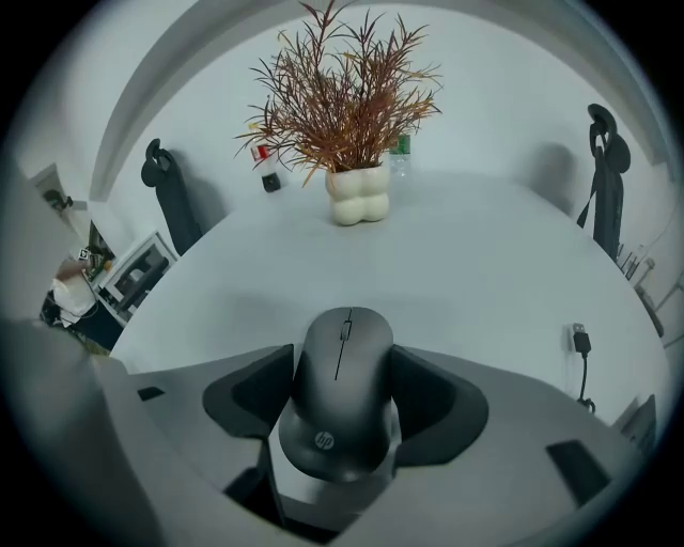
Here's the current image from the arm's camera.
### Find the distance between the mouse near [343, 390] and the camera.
7.5 cm

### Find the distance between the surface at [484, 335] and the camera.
9.7 cm

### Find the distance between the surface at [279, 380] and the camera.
7.2 cm

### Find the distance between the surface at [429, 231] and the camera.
20.3 cm

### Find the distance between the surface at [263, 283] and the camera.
17.9 cm

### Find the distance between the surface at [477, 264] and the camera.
14.8 cm

